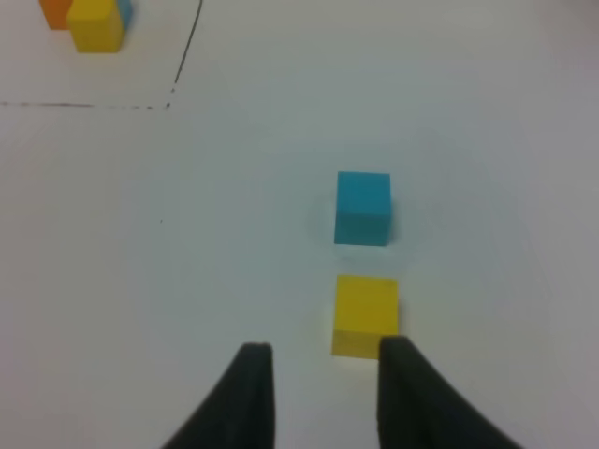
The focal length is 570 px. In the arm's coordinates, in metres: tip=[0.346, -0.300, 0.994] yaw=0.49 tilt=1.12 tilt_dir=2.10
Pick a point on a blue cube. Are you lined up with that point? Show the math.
Blue cube: pixel (364, 208)
Going straight down, the gripper lands: below the image
Gap right in the image ~ 0.037 m
Gap up in the image ~ 0.217 m
Image right, in the arm's axes = (cos(yaw), sin(yaw)) = (cos(0.49), sin(0.49)) = (0.882, 0.471)
Image up, in the arm's axes = (-sin(yaw), cos(yaw)) = (-0.471, 0.882)
Move = gap right * image right + gap up * image up = 0.037 * (0.882, 0.471) + 0.217 * (-0.471, 0.882) = (-0.070, 0.209) m
New position = tip + move = (0.346, -0.300) + (-0.070, 0.209) = (0.276, -0.091) m
Distance to move = sqrt((-0.070)**2 + 0.209**2) = 0.220 m
Lined up (within 0.02 m)? 0.220 >= 0.02, so no
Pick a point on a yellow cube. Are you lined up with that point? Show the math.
Yellow cube: pixel (366, 313)
Going straight down, the gripper lands: below the image
Gap right in the image ~ 0.031 m
Gap up in the image ~ 0.135 m
Image right, in the arm's axes = (cos(yaw), sin(yaw)) = (cos(0.49), sin(0.49)) = (0.882, 0.471)
Image up, in the arm's axes = (-sin(yaw), cos(yaw)) = (-0.471, 0.882)
Move = gap right * image right + gap up * image up = 0.031 * (0.882, 0.471) + 0.135 * (-0.471, 0.882) = (-0.036, 0.134) m
New position = tip + move = (0.346, -0.300) + (-0.036, 0.134) = (0.310, -0.166) m
Distance to move = sqrt((-0.036)**2 + 0.134**2) = 0.139 m
Lined up (within 0.02 m)? 0.139 >= 0.02, so no
